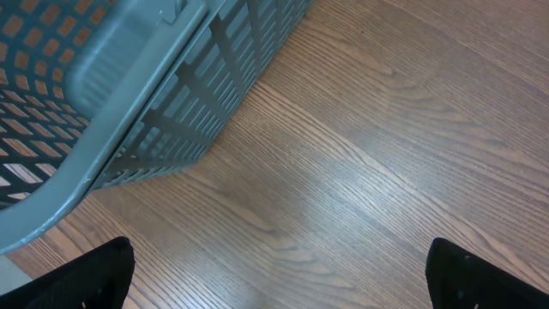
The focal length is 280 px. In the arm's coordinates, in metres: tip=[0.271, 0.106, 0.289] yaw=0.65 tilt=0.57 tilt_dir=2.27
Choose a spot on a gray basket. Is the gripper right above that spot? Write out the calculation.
Gray basket: pixel (147, 65)
Going straight down, the gripper lands at: (281, 204)
Error right in the image ≈ -0.065 m
Error up in the image ≈ 0.083 m
Image right, in the arm's axes = (cos(yaw), sin(yaw)) = (cos(0.65), sin(0.65)) = (0.796, 0.605)
Image up, in the arm's axes = (-sin(yaw), cos(yaw)) = (-0.605, 0.796)
Move = error right × image right + error up × image up = -0.065 × (0.796, 0.605) + 0.083 × (-0.605, 0.796) = (-0.102, 0.027) m
New position = tip + move = (0.271, 0.106) + (-0.102, 0.027) = (0.169, 0.133) m
Length of the move = √((-0.102)² + 0.027²) = 0.106 m
Lined up (within 0.02 m)? 0.106 ≥ 0.02, so no
